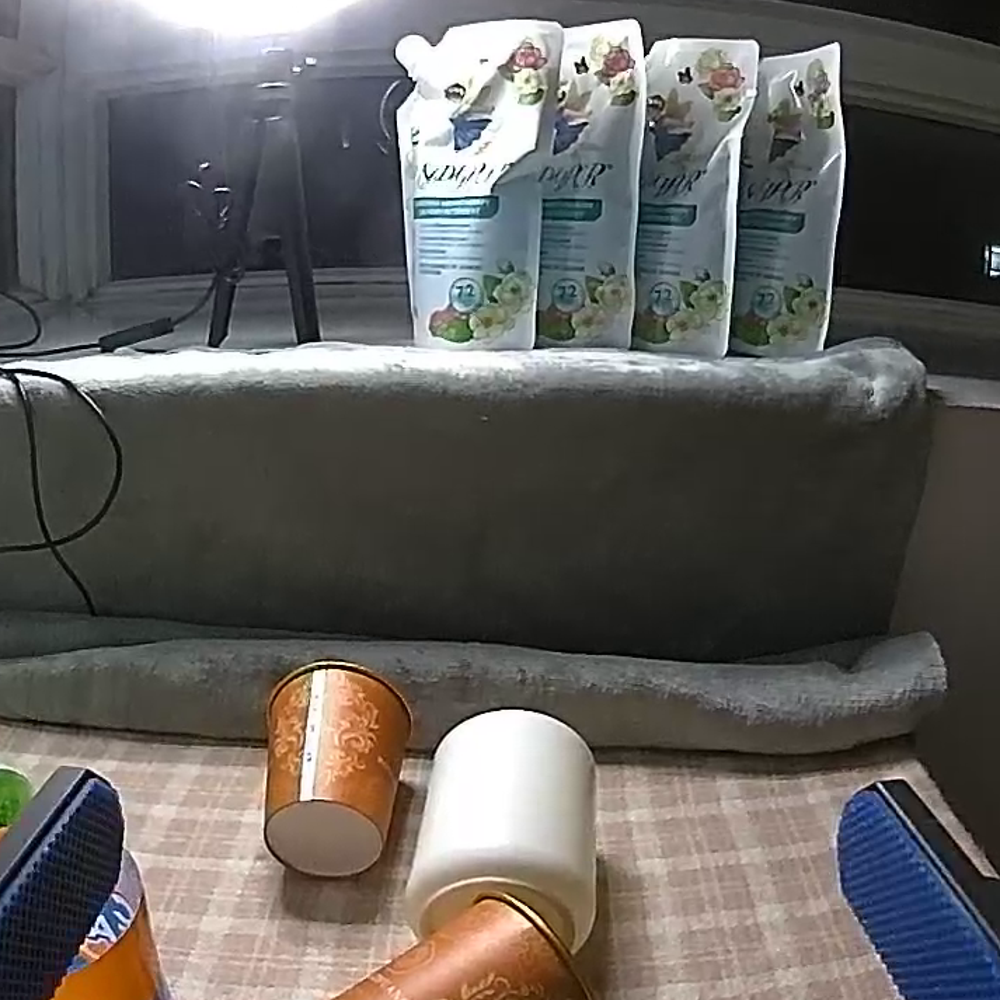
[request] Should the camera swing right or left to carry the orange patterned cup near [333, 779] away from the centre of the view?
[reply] Right
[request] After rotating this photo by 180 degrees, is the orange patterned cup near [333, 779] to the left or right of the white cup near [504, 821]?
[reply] Right
